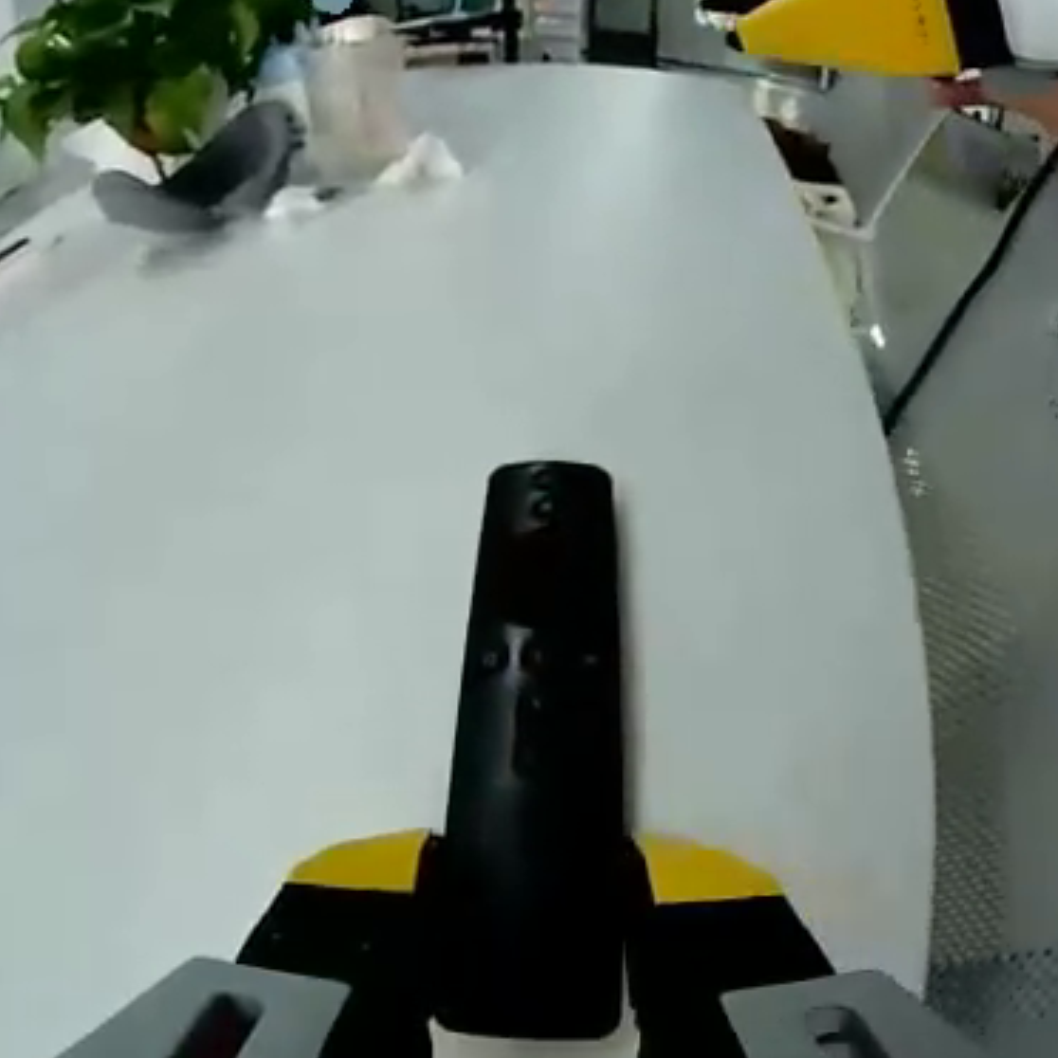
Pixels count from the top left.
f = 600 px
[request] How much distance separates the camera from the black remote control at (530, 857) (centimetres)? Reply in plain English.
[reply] Its depth is about 10.0 centimeters.
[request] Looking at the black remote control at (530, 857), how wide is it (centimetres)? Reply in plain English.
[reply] Best guess: 3.4 centimeters.
